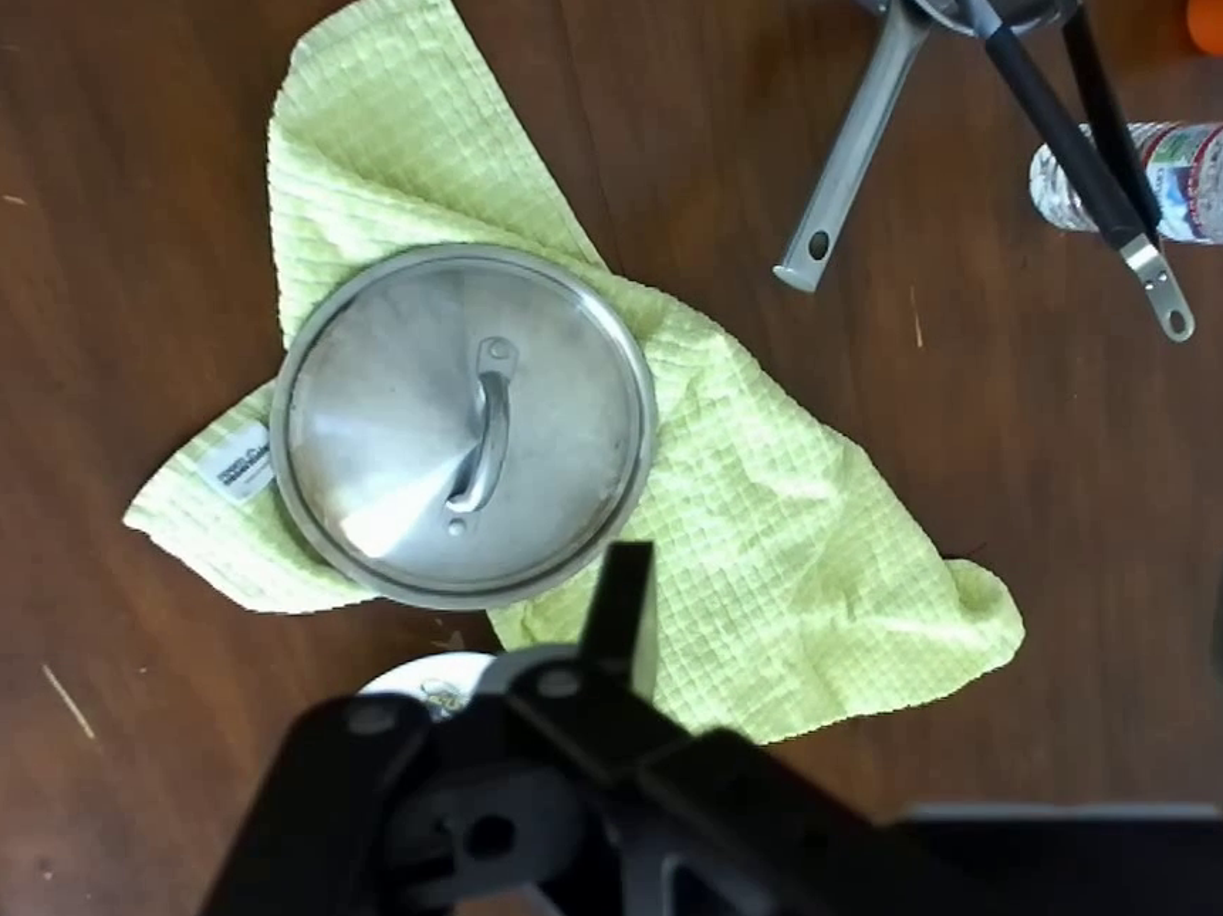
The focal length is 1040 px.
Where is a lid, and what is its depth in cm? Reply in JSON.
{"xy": [460, 422], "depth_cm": 52.7}
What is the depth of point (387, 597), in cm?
53.3
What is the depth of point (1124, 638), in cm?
80.6
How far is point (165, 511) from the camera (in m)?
0.489
